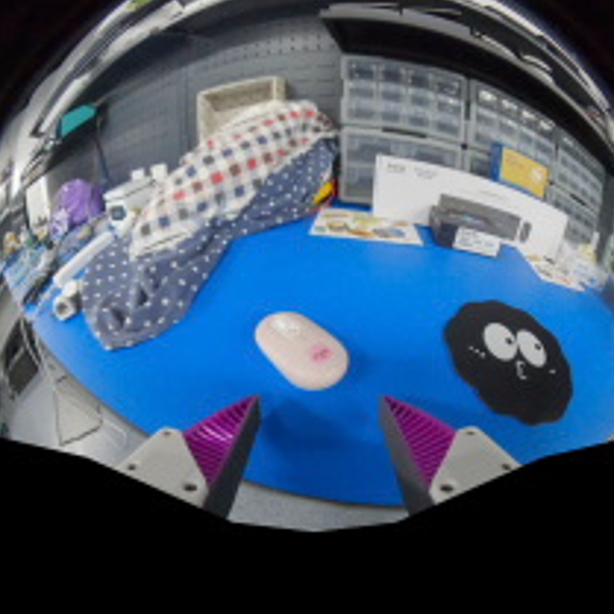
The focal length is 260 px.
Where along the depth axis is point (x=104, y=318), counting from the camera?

about 25.4 centimeters

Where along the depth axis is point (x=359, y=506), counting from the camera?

about 14.1 centimeters

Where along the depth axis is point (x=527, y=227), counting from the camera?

about 41.5 centimeters

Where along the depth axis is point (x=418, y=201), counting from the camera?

about 47.6 centimeters

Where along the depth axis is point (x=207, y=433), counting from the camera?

about 10.6 centimeters

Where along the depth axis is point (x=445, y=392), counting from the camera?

about 21.1 centimeters

